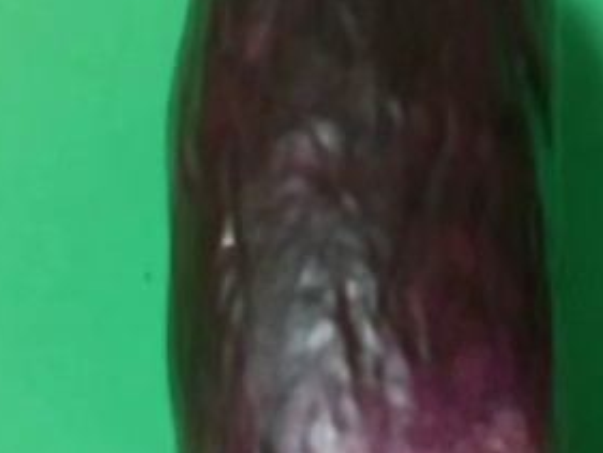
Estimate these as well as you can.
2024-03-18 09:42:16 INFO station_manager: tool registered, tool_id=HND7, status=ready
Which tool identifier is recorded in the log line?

HND7

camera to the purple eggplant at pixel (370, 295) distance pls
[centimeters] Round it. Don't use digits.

ten centimetres

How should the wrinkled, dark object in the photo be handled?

It should be grasped gently around its sides, as its wrinkled skin may be soft and easily bruised.

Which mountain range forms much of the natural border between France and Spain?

The Pyrenees form much of the natural border between France and Spain.

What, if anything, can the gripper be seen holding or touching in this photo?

Nothing; no gripper is visible.

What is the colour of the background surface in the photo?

Green

